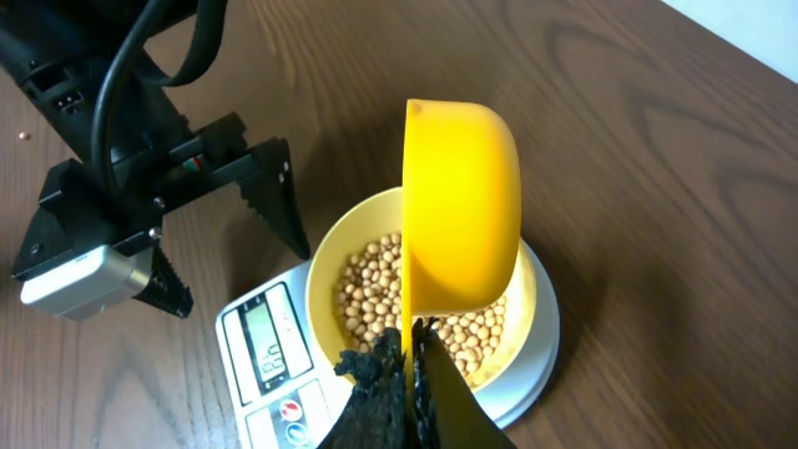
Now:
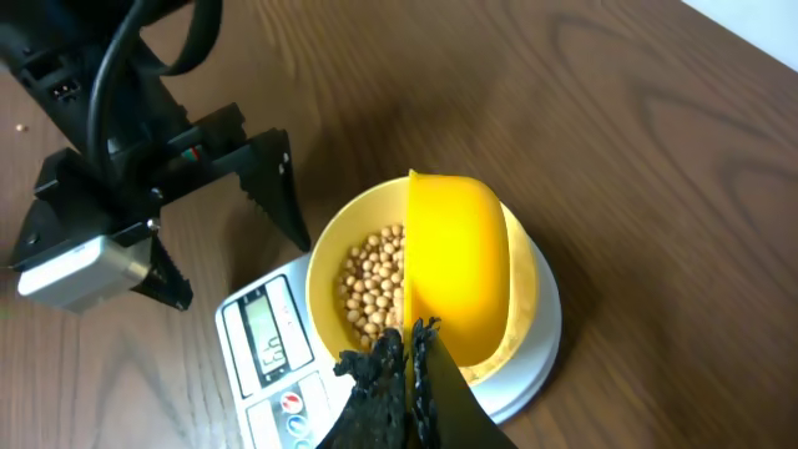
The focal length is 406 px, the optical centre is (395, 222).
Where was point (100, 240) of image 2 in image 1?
[102, 249]
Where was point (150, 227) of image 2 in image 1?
[151, 236]
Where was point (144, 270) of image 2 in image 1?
[145, 278]
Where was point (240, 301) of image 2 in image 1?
[239, 308]
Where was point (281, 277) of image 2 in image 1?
[280, 285]
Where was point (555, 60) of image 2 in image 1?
[553, 69]
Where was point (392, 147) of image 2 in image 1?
[391, 156]
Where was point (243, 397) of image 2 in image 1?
[243, 404]
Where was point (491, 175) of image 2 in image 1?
hidden
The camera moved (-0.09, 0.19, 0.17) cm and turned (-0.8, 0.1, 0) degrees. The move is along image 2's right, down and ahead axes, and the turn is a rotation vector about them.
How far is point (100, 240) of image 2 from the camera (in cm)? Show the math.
Match in image 1: (102, 249)
Lens distortion: small
With the camera's turn undone = (102, 249) rotated by (0.8, -0.1, 0) degrees = (101, 243)
Shift in y = 243 − 240 = 3 px, too small to triangulate
Depth ≈ 15.9 cm
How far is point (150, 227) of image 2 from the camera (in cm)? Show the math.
Match in image 1: (151, 236)
Lens distortion: small
With the camera's turn undone = (151, 236) rotated by (0.8, -0.1, 0) degrees = (150, 230)
Shift in y = 230 − 227 = 3 px, too small to triangulate
Depth ≈ 17.1 cm
